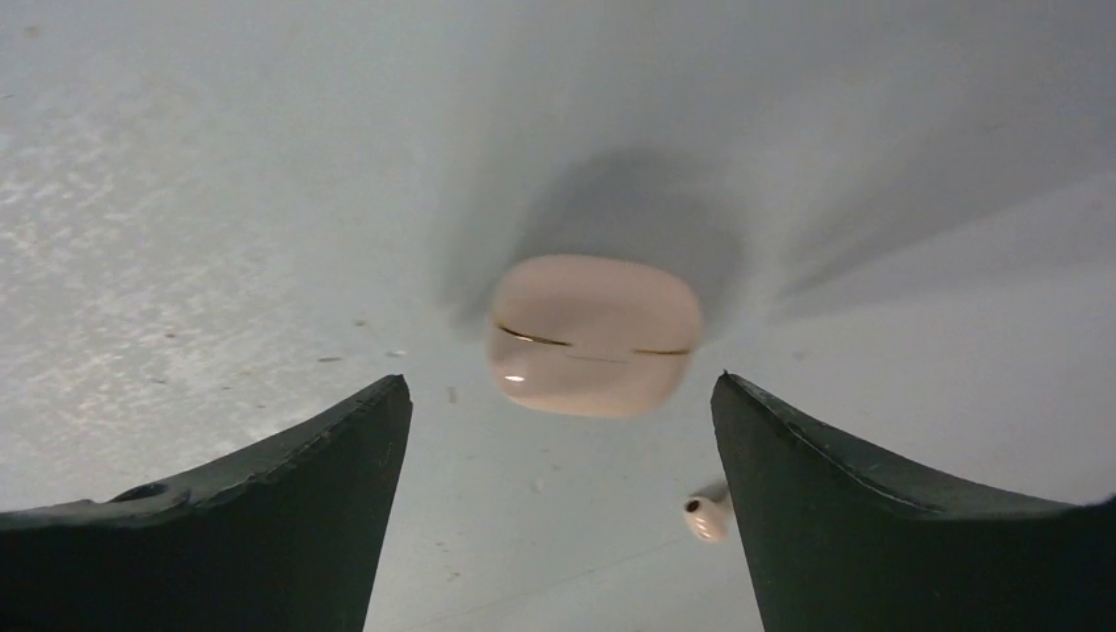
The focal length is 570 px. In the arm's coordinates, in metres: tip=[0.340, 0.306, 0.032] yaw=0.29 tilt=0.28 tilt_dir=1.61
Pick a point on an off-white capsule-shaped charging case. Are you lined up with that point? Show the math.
Off-white capsule-shaped charging case: at (594, 335)
Going straight down, the gripper lands at: (560, 383)
Gap right in the image ≈ 0.008 m
Gap up in the image ≈ 0.017 m
Image right, in the arm's axes = (cos(yaw), sin(yaw)) = (cos(0.29), sin(0.29)) = (0.958, 0.286)
Image up, in the arm's axes = (-sin(yaw), cos(yaw)) = (-0.286, 0.958)
Move = gap right × image right + gap up × image up = 0.008 × (0.958, 0.286) + 0.017 × (-0.286, 0.958) = (0.003, 0.019) m
Target = tip + move = (0.340, 0.306) + (0.003, 0.019) = (0.343, 0.325) m
Length of the move = √(0.003² + 0.019²) = 0.019 m
Lined up (within 0.02 m)? 0.019 < 0.02, so yes
